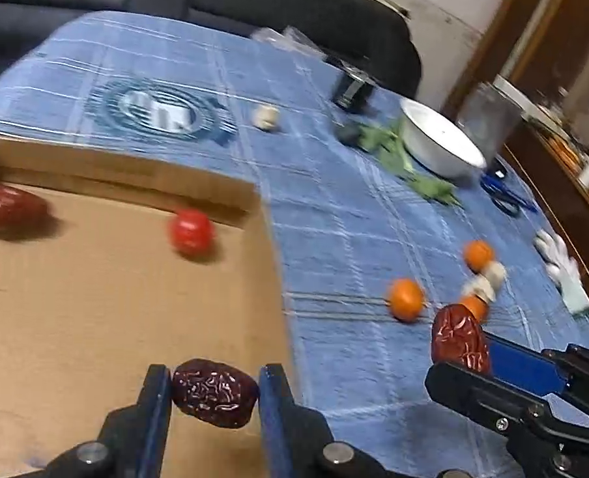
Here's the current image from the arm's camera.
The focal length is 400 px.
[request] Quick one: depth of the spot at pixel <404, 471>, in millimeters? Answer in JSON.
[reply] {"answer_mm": 212}
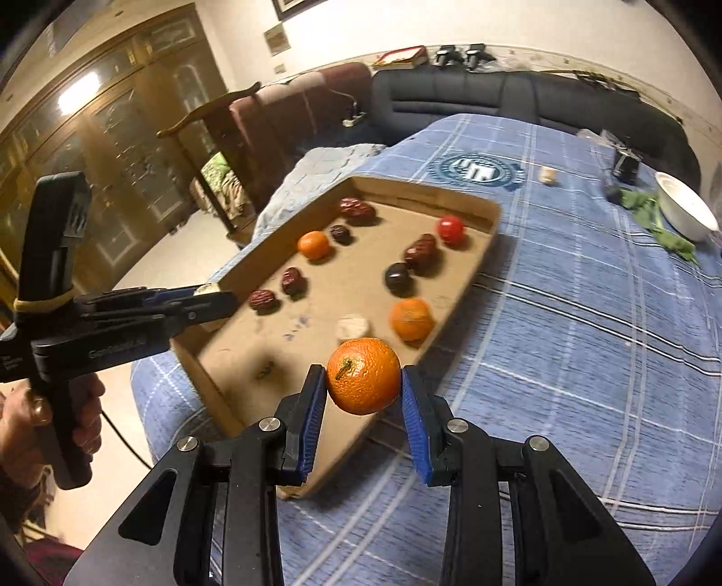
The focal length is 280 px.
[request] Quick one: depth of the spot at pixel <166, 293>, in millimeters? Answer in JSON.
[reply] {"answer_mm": 175}
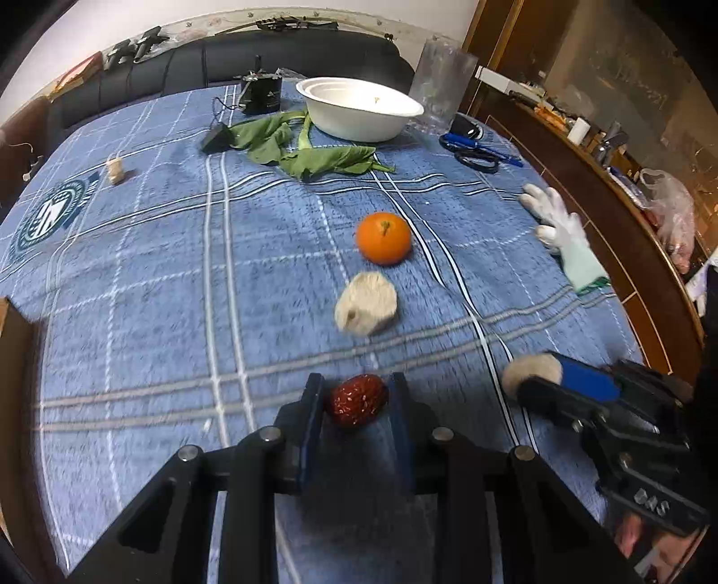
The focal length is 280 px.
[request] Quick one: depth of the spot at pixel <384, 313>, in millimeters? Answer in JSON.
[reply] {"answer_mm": 137}
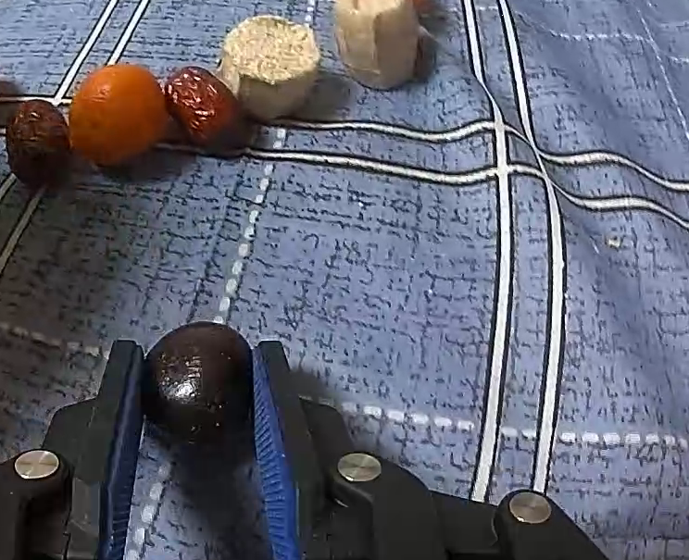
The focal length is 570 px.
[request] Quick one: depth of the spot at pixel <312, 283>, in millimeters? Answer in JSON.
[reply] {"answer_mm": 144}
